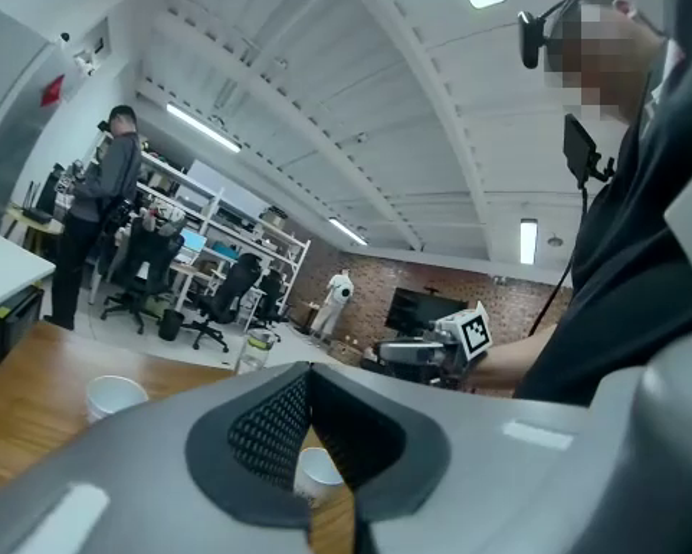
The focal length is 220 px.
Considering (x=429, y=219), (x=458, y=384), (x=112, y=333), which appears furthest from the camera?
(x=429, y=219)

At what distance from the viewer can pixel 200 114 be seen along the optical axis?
2304 mm

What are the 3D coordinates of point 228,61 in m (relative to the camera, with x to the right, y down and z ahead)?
(-1.064, -2.123, 1.328)

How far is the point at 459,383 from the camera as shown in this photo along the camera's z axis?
13.45 inches

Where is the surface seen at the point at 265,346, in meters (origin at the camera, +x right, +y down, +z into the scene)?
(-0.188, 0.170, 0.493)

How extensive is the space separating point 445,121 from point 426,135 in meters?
0.454

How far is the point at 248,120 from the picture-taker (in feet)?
7.635

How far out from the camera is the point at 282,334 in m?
4.007

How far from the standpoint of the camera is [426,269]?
13.952 ft

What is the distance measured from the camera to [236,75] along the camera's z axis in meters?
1.446

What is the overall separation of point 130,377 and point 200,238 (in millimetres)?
2472

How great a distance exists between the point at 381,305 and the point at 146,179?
4.770 m

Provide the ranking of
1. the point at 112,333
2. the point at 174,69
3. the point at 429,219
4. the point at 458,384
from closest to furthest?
1. the point at 458,384
2. the point at 112,333
3. the point at 174,69
4. the point at 429,219

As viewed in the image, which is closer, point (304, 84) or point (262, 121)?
point (304, 84)

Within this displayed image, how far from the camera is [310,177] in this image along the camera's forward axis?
347.9cm

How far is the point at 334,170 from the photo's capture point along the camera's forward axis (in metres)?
3.069

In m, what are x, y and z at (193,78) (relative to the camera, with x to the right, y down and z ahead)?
(-1.777, -2.452, 1.613)

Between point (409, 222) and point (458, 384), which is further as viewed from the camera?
point (409, 222)

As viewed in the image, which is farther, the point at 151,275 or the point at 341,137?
the point at 341,137

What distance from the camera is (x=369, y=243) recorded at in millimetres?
4960

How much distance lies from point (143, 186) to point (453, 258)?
201.25 inches

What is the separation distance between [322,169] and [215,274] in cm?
232.3

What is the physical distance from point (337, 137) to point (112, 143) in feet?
7.482
